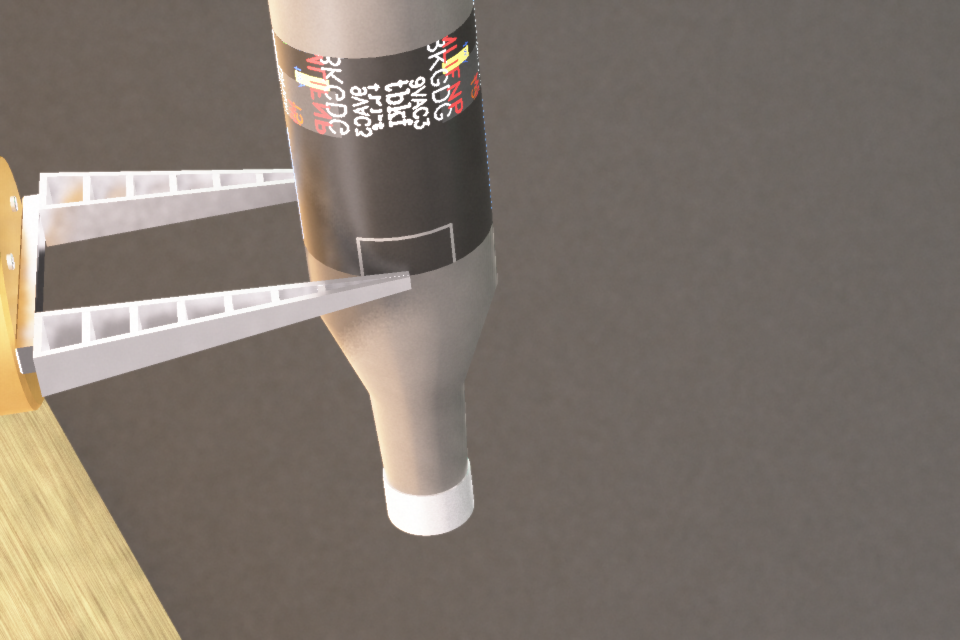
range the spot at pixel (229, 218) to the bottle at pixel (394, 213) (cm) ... 117.9
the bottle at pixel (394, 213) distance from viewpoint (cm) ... 63.4
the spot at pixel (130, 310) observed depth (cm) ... 63.4
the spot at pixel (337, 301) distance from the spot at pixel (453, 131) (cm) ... 6.2
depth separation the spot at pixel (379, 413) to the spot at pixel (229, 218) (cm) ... 109.5
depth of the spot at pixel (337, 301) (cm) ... 63.9
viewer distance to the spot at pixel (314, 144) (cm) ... 62.9
